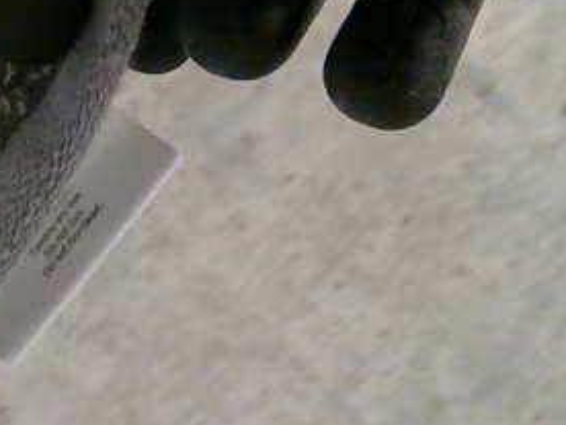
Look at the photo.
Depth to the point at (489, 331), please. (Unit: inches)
27.1 in or so.
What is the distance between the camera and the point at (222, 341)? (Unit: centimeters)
69.7 cm.
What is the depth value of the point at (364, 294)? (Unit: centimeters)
69.2 cm, roughly.
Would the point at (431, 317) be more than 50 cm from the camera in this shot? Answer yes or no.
yes
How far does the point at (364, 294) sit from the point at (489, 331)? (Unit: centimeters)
I get 9.9 cm.
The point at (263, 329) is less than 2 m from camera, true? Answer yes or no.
yes
